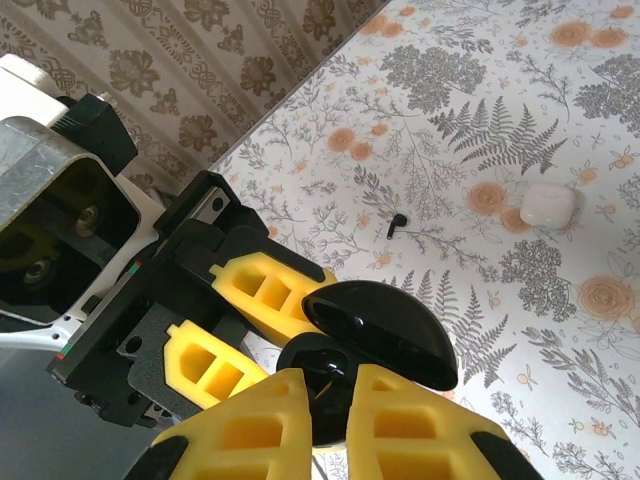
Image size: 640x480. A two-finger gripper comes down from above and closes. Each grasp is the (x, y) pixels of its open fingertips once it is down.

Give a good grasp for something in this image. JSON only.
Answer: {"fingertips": [[511, 202], [585, 216]]}

